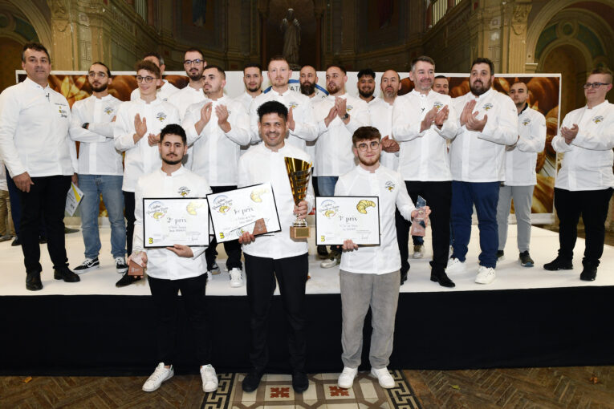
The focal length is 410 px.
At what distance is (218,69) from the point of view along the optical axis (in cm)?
341

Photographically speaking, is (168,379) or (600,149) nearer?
(168,379)

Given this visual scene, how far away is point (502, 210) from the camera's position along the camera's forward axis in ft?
14.1

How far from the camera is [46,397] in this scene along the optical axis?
104 inches

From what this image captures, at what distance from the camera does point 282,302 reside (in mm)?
2791

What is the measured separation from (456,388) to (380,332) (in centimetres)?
67

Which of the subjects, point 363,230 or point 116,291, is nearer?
point 363,230

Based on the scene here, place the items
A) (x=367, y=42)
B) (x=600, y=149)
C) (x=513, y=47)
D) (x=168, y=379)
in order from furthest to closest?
(x=367, y=42)
(x=513, y=47)
(x=600, y=149)
(x=168, y=379)

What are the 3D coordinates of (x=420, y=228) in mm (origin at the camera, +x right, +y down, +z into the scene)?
(711, 154, 2551)

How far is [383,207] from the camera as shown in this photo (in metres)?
2.58

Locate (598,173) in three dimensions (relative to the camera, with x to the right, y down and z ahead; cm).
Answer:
(254, -27, 354)

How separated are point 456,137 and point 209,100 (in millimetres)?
2206

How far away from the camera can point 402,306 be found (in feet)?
9.87

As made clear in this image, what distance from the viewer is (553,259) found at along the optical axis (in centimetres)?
412

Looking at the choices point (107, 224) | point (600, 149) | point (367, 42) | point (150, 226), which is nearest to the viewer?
point (150, 226)

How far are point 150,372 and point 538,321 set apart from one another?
293cm

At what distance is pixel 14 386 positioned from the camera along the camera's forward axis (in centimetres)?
277

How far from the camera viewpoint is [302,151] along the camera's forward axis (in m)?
2.60

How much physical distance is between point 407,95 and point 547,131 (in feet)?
16.3

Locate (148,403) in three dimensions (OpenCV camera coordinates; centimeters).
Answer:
(-99, 125, 255)

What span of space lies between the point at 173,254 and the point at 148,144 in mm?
1235

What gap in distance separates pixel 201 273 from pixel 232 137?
1.19 m

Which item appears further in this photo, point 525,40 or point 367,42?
point 367,42
